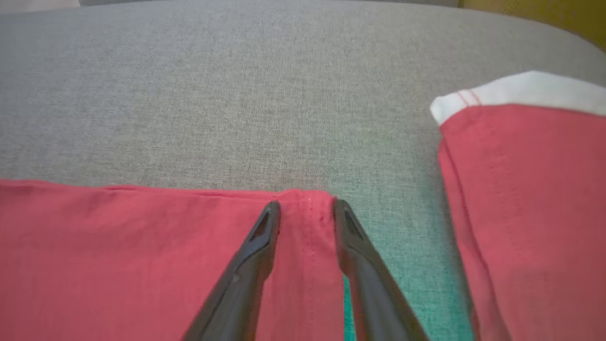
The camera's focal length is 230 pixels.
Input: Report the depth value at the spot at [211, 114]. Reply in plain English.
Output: I'd estimate 13.1 cm.
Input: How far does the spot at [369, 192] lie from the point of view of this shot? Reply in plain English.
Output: Its depth is about 11.4 cm.
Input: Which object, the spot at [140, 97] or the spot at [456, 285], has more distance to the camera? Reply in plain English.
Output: It's the spot at [140, 97].
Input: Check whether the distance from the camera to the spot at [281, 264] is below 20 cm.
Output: Yes.
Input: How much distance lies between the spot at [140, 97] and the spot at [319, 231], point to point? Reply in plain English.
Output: It comes to 13.1 cm.
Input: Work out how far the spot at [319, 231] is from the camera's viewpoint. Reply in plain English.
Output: Maybe 10.9 cm.
